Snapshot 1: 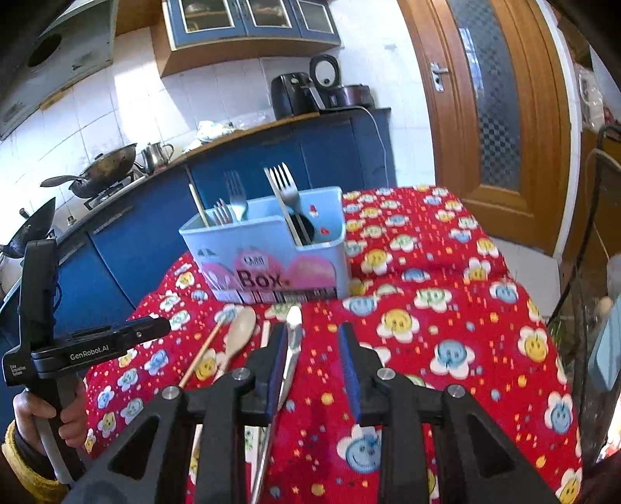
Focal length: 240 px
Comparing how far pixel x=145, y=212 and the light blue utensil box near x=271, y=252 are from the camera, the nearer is the light blue utensil box near x=271, y=252.
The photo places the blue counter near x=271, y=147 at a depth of 820 mm.
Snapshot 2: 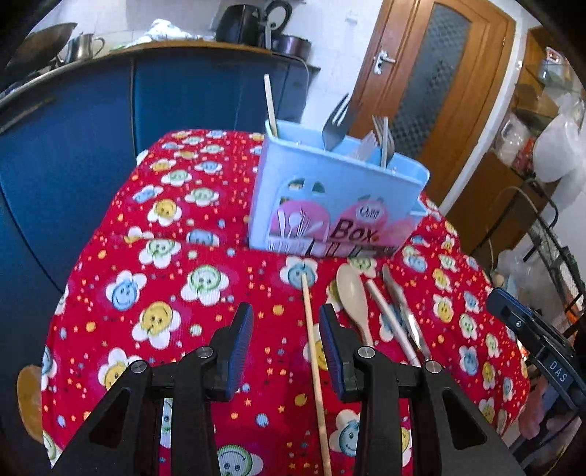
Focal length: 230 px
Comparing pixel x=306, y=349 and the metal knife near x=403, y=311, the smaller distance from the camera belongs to pixel x=306, y=349.
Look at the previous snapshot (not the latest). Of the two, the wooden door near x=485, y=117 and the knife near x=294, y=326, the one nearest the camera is the knife.
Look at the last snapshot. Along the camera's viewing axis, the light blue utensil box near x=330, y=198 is 181 mm out.
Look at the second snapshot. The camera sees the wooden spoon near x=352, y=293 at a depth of 193 mm.
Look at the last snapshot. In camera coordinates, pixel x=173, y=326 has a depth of 149 mm.
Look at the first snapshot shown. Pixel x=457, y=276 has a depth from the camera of 261 mm.
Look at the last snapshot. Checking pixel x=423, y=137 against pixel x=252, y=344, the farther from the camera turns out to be pixel x=423, y=137.
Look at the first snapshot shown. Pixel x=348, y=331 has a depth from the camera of 112 mm.
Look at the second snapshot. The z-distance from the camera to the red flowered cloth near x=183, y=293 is 170 mm.
